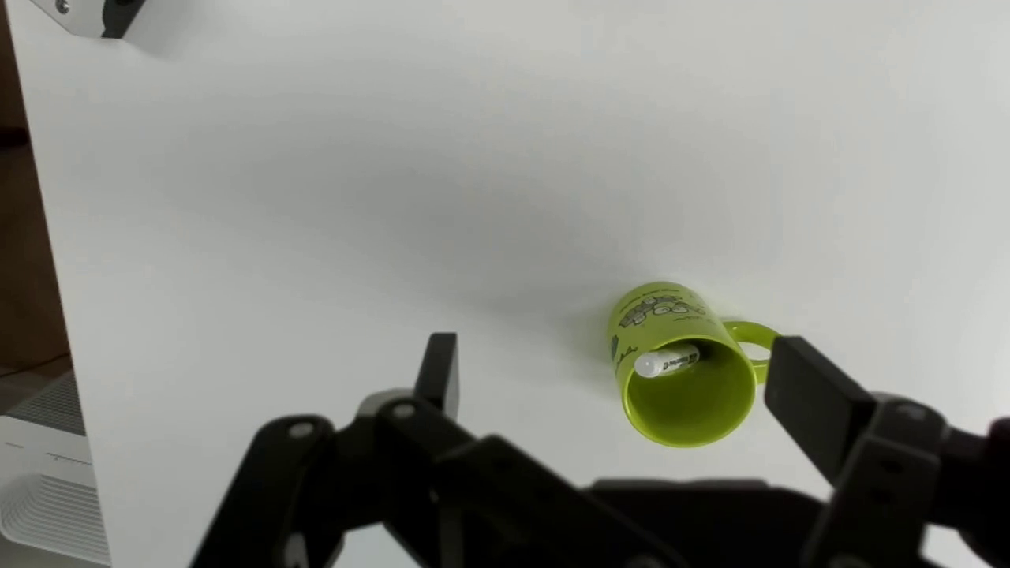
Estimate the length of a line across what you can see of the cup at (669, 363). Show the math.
True span ≈ 10.8 cm
Edge pixels: (607, 333), (752, 404)
Span in pixels = sqrt((752 - 607)^2 + (404 - 333)^2) = 161 px
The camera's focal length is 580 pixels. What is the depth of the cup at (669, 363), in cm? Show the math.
Distance = focal length * true span / span in pixels = 580 * 10.8 / 161 = 38.9 cm
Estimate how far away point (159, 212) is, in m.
0.446
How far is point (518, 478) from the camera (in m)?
0.089
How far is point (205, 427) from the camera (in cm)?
51.7
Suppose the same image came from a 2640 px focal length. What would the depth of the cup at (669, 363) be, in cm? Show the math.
Distance = focal length * true span / span in pixels = 2640 * 10.8 / 161 = 177.1 cm
